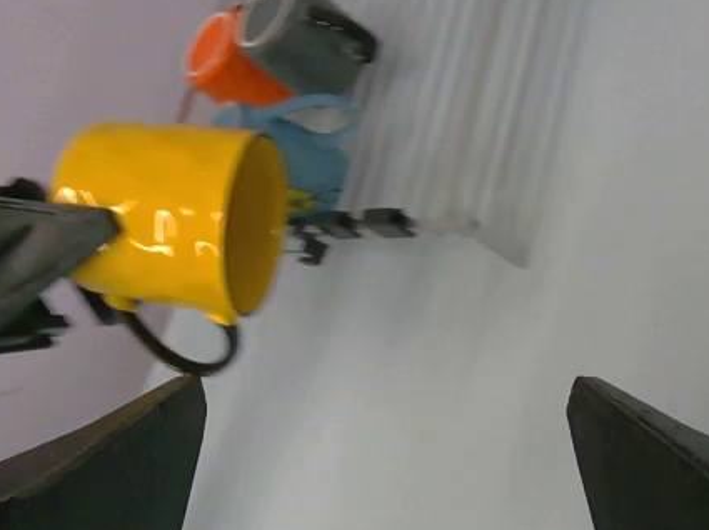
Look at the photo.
Lateral offset direction of the light blue cup at 314,160 relative to the TCP: left or right? Format: JSON

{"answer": "left"}

In the direction the gripper is pointing, how far off is the light blue cup at 314,160? Give it in mm. Format: JSON

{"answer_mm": 354}

